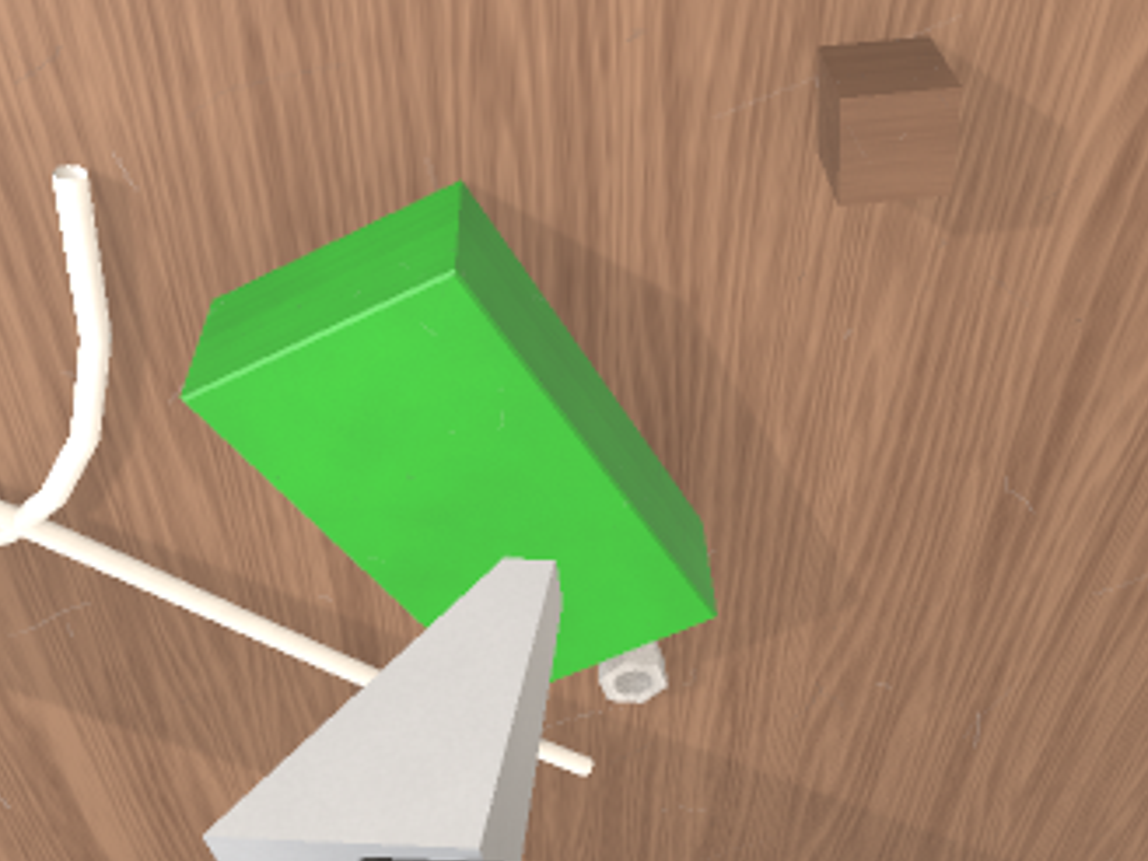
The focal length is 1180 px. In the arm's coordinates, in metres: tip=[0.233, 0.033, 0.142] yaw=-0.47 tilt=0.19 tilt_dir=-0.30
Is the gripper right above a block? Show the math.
Block: pixel (887, 120)
Where the gripper would land: (763, 114)
Offset right in the image ~ 0.021 m
Offset up in the image ~ 0.010 m
Image right, in the arm's axes = (cos(yaw), sin(yaw)) = (cos(-0.47), sin(-0.47)) = (0.892, -0.453)
Image up, in the arm's axes = (-sin(yaw), cos(yaw)) = (0.453, 0.892)
Move = offset right * image right + offset up * image up = 0.021 * (0.892, -0.453) + 0.010 * (0.453, 0.892) = (0.023, -0.001) m
Target = tip + move = (0.233, 0.033) + (0.023, -0.001) = (0.256, 0.032) m
Length of the move = sqrt(0.023**2 + (-0.001)**2) = 0.023 m
Lined up (within 0.02 m)? 0.023 >= 0.02, so no
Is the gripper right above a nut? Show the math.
Nut: pixel (635, 673)
Where the gripper would land: (763, 114)
Offset right in the image ~ -0.039 m
Offset up in the image ~ -0.191 m
Image right, in the arm's axes = (cos(yaw), sin(yaw)) = (cos(-0.47), sin(-0.47)) = (0.892, -0.453)
Image up, in the arm's axes = (-sin(yaw), cos(yaw)) = (0.453, 0.892)
Move = offset right * image right + offset up * image up = -0.039 * (0.892, -0.453) + (-0.191) * (0.453, 0.892) = (-0.121, -0.153) m
Target = tip + move = (0.233, 0.033) + (-0.121, -0.153) = (0.112, -0.120) m
Length of the move = sqrt((-0.121)**2 + (-0.153)**2) = 0.195 m
Lined up (within 0.02 m)? 0.195 >= 0.02, so no
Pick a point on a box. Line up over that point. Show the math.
Box: pixel (449, 428)
Where the gripper would land: (763, 114)
Offset right in the image ~ -0.074 m
Offset up in the image ~ -0.051 m
Image right, in the arm's axes = (cos(yaw), sin(yaw)) = (cos(-0.47), sin(-0.47)) = (0.892, -0.453)
Image up, in the arm's axes = (-sin(yaw), cos(yaw)) = (0.453, 0.892)
Move = offset right * image right + offset up * image up = -0.074 * (0.892, -0.453) + (-0.051) * (0.453, 0.892) = (-0.089, -0.012) m
Target = tip + move = (0.233, 0.033) + (-0.089, -0.012) = (0.144, 0.021) m
Length of the move = sqrt((-0.089)**2 + (-0.012)**2) = 0.090 m
Lined up to begin with (within 0.02 m)? 0.090 >= 0.02, so no
